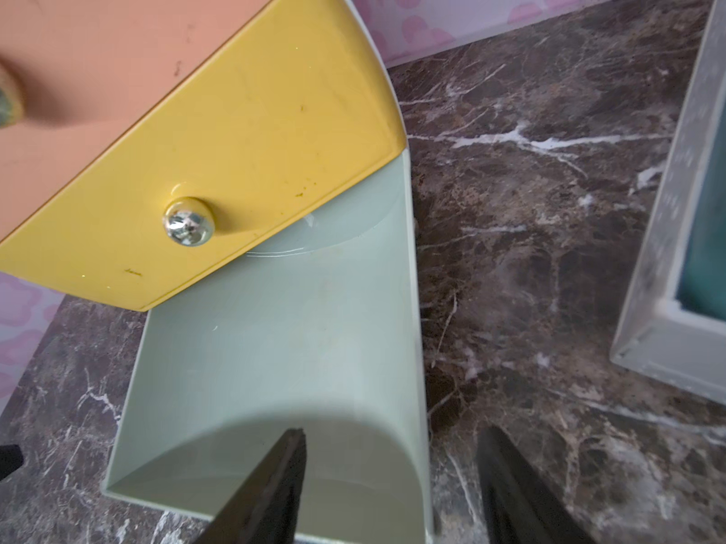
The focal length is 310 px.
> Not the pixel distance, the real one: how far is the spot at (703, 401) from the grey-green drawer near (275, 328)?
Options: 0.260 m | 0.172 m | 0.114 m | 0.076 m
0.260 m
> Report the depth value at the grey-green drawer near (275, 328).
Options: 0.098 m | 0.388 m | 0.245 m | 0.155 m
0.245 m
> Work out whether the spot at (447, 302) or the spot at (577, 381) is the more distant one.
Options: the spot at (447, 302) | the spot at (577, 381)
the spot at (447, 302)
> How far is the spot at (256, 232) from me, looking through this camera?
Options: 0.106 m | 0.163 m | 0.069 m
0.163 m
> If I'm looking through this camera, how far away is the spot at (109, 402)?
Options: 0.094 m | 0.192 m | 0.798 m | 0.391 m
0.391 m
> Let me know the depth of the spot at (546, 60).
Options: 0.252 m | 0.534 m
0.252 m
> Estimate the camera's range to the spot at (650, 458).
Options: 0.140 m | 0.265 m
0.140 m
